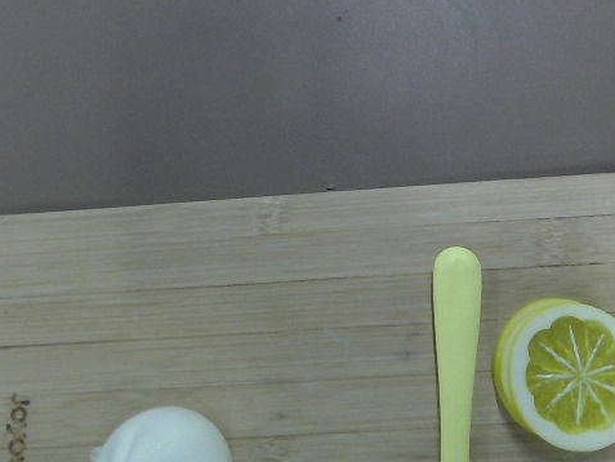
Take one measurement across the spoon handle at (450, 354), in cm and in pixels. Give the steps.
Actual span ~ 1.8 cm
Edges: (436, 354), (476, 354)
Apparent span = 476 - 436 = 40 px
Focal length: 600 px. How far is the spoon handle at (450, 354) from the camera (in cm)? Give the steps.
Distance = focal length * actual span / apparent span = 600 * 1.8 / 40 = 27.0 cm
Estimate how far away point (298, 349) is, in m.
0.28
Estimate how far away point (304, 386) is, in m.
0.27
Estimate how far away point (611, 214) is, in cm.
28.3
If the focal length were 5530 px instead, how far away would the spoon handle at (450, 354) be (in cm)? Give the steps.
Distance = focal length * actual span / apparent span = 5530 * 1.8 / 40 = 248.8 cm
